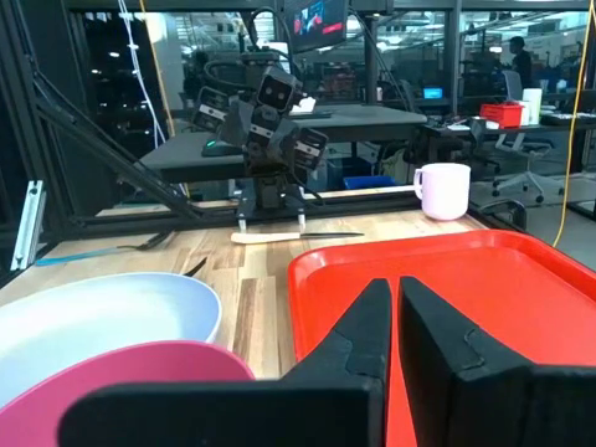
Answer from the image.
The tray located at (564, 317): lateral and vertical shift needed to align the TCP? Give it in cm.
21.5 cm right, 18.8 cm down

depth from camera for the tray located at (564, 317)
Give it in cm.
42.9 cm

